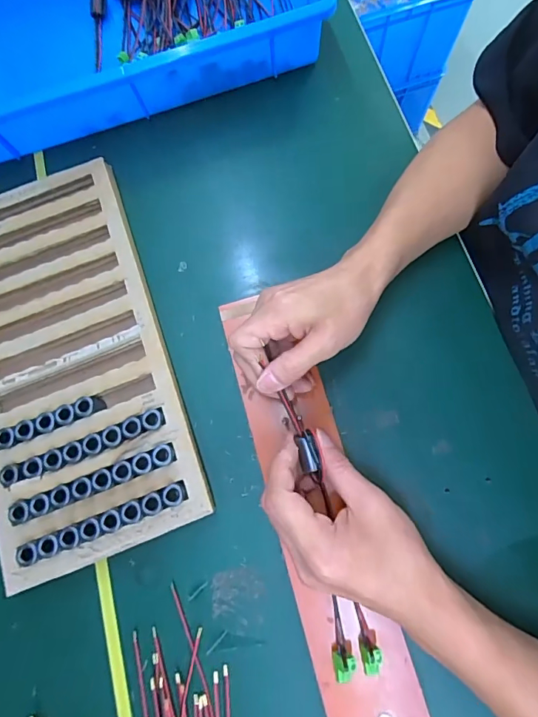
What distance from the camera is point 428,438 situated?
0.38m

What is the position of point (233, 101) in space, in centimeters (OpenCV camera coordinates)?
(-4.0, -28.8, 44.1)

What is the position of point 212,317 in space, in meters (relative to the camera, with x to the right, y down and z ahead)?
(-0.056, -0.045, 0.418)

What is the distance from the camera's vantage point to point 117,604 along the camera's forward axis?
1.262 ft

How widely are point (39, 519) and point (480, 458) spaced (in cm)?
36.9

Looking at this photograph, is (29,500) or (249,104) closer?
(29,500)

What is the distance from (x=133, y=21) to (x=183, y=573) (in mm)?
578

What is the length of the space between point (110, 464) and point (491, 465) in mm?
317

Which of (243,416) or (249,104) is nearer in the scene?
(243,416)

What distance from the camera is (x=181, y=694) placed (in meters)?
0.36

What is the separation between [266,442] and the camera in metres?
0.39

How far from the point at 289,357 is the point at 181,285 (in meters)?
0.16

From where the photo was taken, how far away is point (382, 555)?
29.9 cm

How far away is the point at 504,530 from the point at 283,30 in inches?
18.96

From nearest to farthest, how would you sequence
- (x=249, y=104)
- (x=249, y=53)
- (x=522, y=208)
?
1. (x=522, y=208)
2. (x=249, y=53)
3. (x=249, y=104)

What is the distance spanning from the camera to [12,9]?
0.47m

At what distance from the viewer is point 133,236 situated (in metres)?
0.41

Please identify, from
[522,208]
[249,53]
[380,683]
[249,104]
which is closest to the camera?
[522,208]

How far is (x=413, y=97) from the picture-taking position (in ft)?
3.23

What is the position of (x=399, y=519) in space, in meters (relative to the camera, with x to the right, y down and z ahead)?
(0.089, 0.106, 0.316)

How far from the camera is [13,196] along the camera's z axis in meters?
0.42

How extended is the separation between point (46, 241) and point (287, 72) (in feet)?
1.02

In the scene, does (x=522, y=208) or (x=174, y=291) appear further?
(x=174, y=291)
